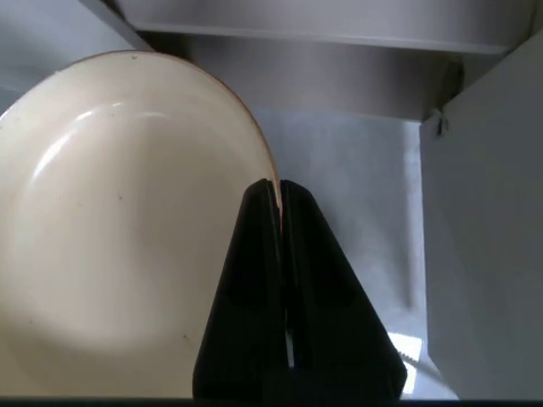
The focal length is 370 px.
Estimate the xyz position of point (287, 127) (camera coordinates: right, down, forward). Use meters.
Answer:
(0.031, -0.151, 0.732)

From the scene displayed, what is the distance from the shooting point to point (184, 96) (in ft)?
0.522

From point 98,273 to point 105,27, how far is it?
34.6cm

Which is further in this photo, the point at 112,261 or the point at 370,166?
the point at 370,166

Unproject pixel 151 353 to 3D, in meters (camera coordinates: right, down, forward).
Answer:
(-0.052, 0.065, 0.156)

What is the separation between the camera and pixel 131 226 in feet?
0.548

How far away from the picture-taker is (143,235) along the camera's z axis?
0.544 feet

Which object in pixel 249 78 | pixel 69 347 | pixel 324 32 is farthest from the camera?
pixel 249 78

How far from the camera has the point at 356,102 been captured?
0.643 meters

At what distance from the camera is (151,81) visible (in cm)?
16.1

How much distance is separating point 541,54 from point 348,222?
0.484 meters

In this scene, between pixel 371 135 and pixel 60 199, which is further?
pixel 371 135

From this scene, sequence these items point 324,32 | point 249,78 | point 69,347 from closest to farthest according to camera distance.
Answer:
point 69,347, point 324,32, point 249,78

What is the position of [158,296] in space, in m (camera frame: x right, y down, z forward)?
(-0.050, 0.042, 0.161)

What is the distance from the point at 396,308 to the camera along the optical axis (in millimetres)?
744

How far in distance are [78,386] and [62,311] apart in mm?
33

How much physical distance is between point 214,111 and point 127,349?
0.363 feet

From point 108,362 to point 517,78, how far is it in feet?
1.220

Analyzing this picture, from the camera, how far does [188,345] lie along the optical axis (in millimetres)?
153

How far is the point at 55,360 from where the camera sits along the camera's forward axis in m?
0.155

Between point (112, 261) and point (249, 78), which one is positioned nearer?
point (112, 261)

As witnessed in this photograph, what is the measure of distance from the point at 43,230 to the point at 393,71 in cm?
60.1

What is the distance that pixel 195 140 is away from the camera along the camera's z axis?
0.161 m
